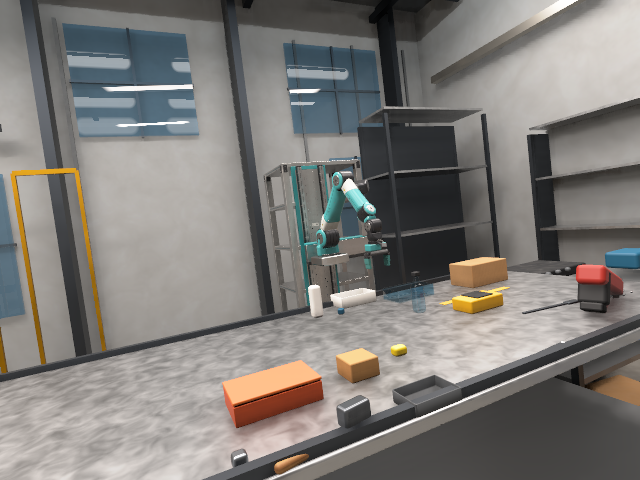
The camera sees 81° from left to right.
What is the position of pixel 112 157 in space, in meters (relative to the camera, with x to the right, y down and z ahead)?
(-2.441, -0.971, 4.372)

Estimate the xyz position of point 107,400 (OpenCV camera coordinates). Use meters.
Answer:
(-0.617, 0.466, 1.080)

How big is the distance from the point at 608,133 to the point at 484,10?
7.847ft

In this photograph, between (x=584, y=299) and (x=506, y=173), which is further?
(x=506, y=173)

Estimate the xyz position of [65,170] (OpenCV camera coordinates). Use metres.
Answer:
(-2.192, -0.599, 3.201)

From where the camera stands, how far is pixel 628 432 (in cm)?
149.2

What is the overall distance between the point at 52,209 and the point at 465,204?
5438mm

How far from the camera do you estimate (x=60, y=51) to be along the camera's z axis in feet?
13.594

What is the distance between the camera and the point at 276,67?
17.048 feet

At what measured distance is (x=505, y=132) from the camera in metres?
4.913

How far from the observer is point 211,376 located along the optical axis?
3.823 ft

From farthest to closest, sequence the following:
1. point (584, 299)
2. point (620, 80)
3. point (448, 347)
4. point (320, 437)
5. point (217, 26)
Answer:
point (217, 26) → point (620, 80) → point (584, 299) → point (448, 347) → point (320, 437)

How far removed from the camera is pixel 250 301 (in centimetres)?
503.3

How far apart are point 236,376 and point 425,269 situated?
13.794 ft

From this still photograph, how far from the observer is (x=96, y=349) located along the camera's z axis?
14.101ft

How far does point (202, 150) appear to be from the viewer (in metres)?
4.787

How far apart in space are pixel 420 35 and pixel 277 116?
2.908 meters

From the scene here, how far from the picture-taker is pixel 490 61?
4.977 m

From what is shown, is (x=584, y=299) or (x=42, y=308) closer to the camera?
(x=584, y=299)

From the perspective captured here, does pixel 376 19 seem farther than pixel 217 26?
Yes

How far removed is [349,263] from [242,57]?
3251 millimetres

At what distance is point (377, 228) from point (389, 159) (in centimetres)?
254.6

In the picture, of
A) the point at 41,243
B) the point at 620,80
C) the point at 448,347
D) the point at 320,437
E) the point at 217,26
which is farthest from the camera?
the point at 217,26
